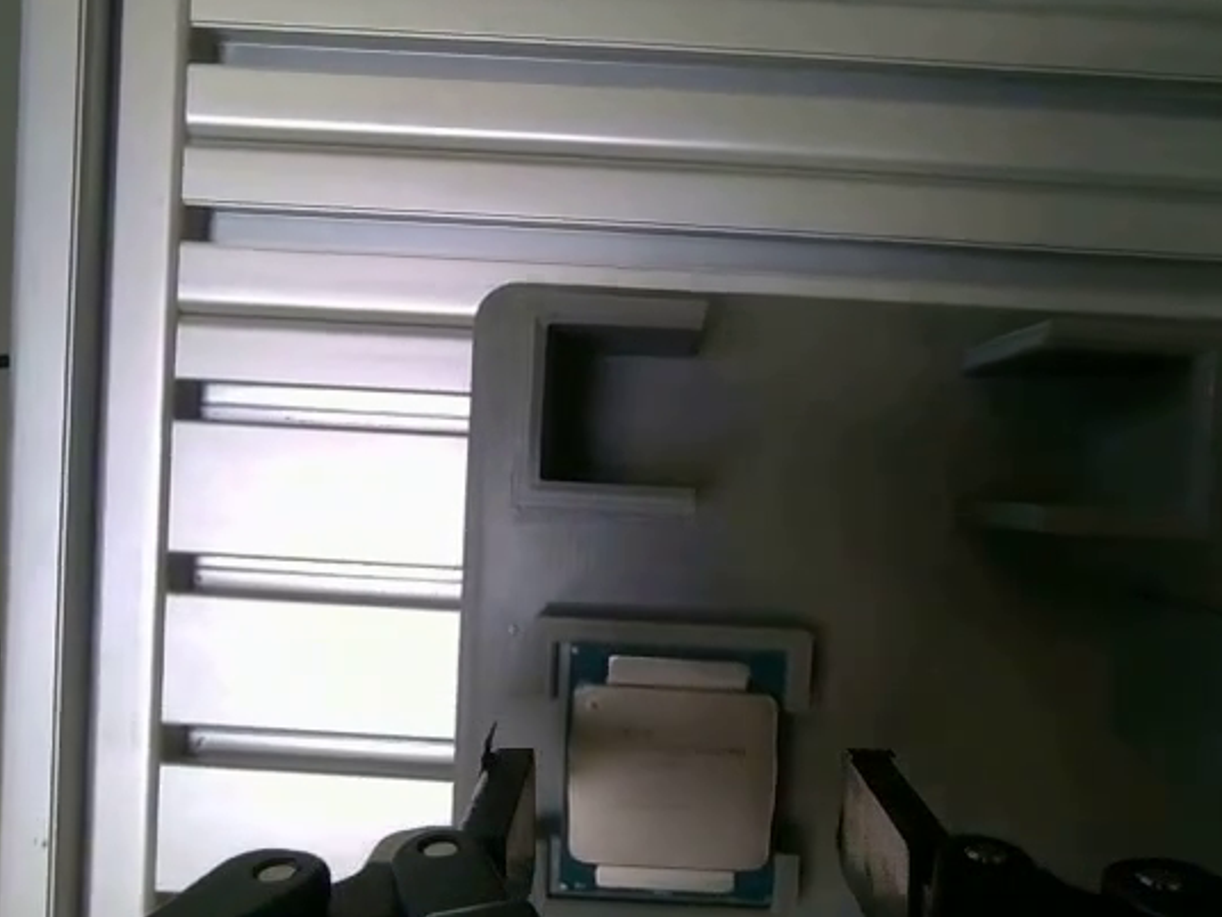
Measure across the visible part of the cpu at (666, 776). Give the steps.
Physical size ≈ 5.9 cm
Opposite edges: (661, 902), (674, 629)
Apparent size = √((674 - 661)² + (902 - 629)²) = 273 px
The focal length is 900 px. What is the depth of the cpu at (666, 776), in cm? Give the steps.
Distance = focal length · physical size / apparent size = 900 · 5.9 / 273 = 19.5 cm
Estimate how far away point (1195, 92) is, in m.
0.200
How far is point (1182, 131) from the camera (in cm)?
20.1
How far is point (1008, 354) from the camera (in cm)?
17.5
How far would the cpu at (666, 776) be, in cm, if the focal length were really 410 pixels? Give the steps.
Distance = focal length · physical size / apparent size = 410 · 5.9 / 273 = 8.9 cm
